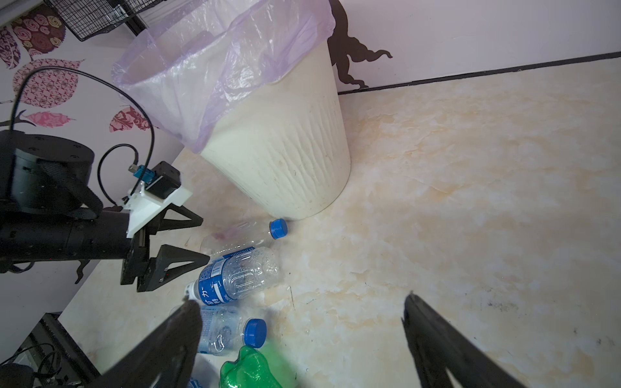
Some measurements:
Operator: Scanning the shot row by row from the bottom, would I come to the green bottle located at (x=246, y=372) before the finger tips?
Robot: Yes
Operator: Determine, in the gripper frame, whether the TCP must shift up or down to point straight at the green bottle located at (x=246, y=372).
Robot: Down
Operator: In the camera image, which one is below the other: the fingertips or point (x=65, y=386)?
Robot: Point (x=65, y=386)
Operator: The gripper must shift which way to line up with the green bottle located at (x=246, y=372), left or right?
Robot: Left
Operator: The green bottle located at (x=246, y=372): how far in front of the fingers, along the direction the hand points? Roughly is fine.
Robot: 8 centimetres
